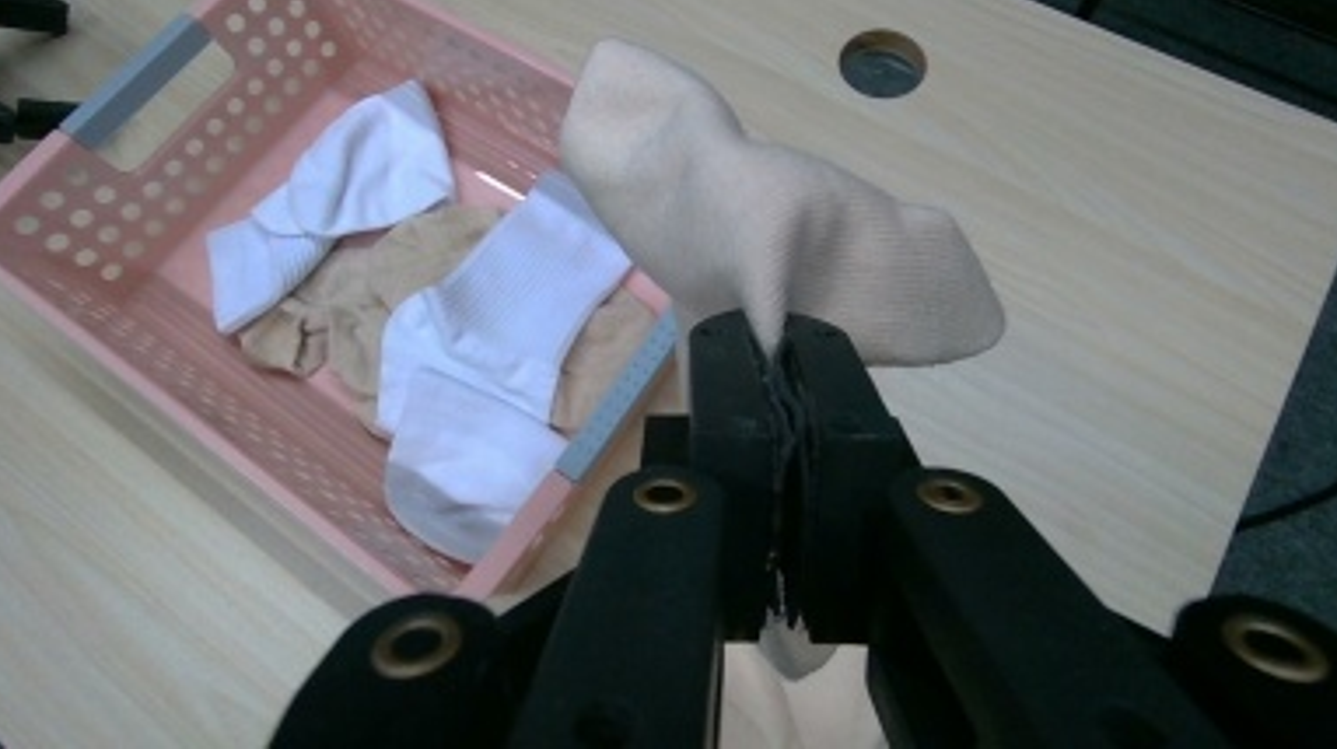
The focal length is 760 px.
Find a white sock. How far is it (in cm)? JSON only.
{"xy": [369, 176], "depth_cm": 40.4}
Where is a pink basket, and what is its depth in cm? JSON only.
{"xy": [85, 232], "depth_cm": 36.7}
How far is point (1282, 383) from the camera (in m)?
0.35
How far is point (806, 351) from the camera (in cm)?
9.6
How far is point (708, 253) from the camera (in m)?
0.13
